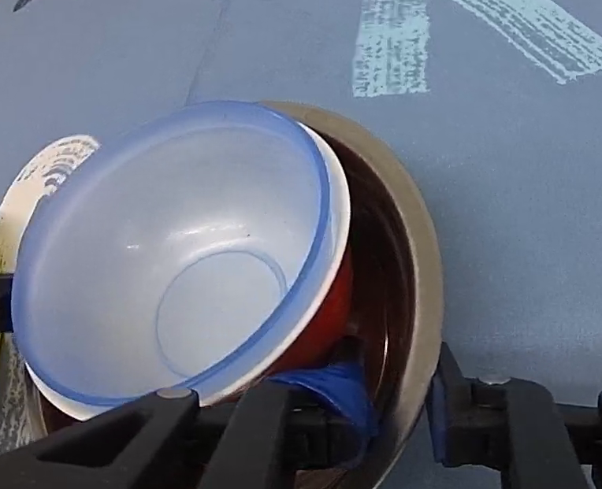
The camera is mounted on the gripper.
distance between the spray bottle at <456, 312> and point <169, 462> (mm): Spray bottle not visible.
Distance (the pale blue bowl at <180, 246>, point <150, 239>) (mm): 9
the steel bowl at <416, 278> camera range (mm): 124
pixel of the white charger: No white charger in this image.
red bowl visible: True.
